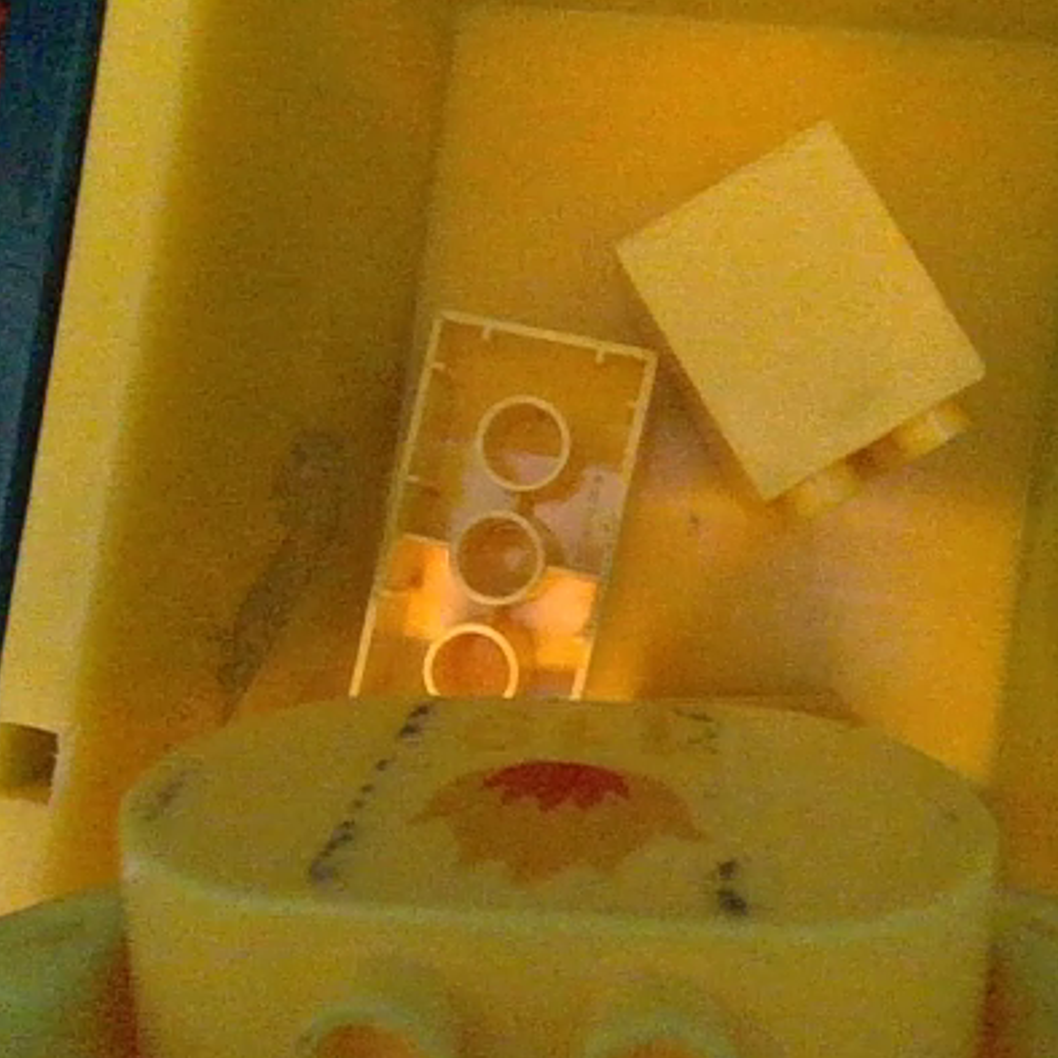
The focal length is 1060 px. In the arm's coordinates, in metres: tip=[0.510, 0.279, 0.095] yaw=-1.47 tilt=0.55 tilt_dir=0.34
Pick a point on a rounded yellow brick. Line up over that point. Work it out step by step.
Rounded yellow brick: pixel (554, 906)
Going straight down, the gripper lands at: (546, 930)
Error right in the picture ≈ 0.005 m
Error up in the picture ≈ 0.012 m
Picture right, in the arm's axes = (cos(yaw), sin(yaw)) = (cos(-1.47), sin(-1.47)) = (0.101, -0.995)
Picture up, in the arm's axes = (-sin(yaw), cos(yaw)) = (0.995, 0.101)
Move = error right × picture right + error up × picture up = 0.005 × (0.101, -0.995) + 0.012 × (0.995, 0.101) = (0.012, -0.004) m
Goal = tip + move = (0.510, 0.279) + (0.012, -0.004) = (0.522, 0.275) m
Distance to move = √(0.012² + (-0.004)²) = 0.013 m
Lined up already (within 0.02 m)? 0.013 < 0.02, so yes
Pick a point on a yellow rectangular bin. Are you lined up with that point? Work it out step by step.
Yellow rectangular bin: pixel (232, 288)
Going straight down, the gripper lands at: (546, 930)
Error right in the picture ≈ -0.033 m
Error up in the picture ≈ 0.063 m
Picture right, in the arm's axes = (cos(yaw), sin(yaw)) = (cos(-1.47), sin(-1.47)) = (0.101, -0.995)
Picture up, in the arm's axes = (-sin(yaw), cos(yaw)) = (0.995, 0.101)
Move = error right × picture right + error up × picture up = -0.033 × (0.101, -0.995) + 0.063 × (0.995, 0.101) = (0.059, 0.039) m
Goal = tip + move = (0.510, 0.279) + (0.059, 0.039) = (0.569, 0.318) m
Distance to move = √(0.059² + 0.039²) = 0.071 m
Lined up (within 0.02 m)? 0.071 ≥ 0.02, so no
